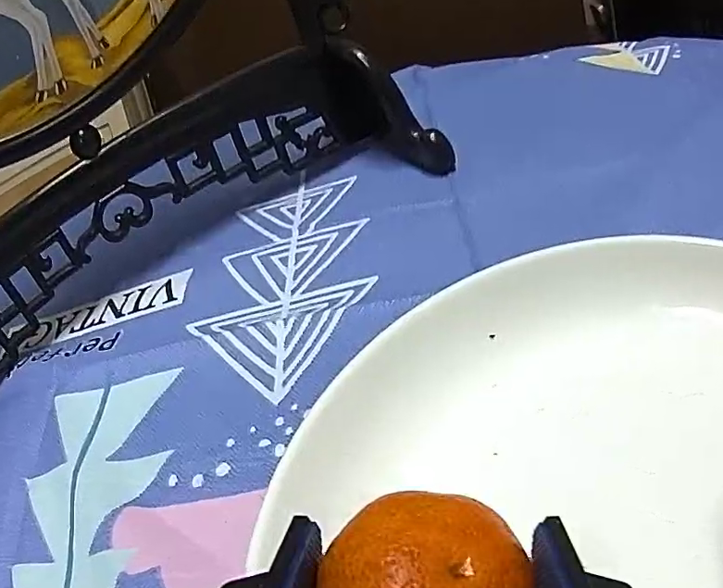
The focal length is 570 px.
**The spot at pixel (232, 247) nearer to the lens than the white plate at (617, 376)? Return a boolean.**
False

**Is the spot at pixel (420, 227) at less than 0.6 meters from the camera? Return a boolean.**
True

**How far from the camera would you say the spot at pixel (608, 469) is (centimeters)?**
Its depth is about 16.7 centimeters.

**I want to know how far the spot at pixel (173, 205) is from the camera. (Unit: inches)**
Approximately 14.1 inches.

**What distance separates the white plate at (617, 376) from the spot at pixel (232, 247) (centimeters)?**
Close to 25.1 centimeters.

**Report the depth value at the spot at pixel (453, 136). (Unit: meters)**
About 0.396 meters.

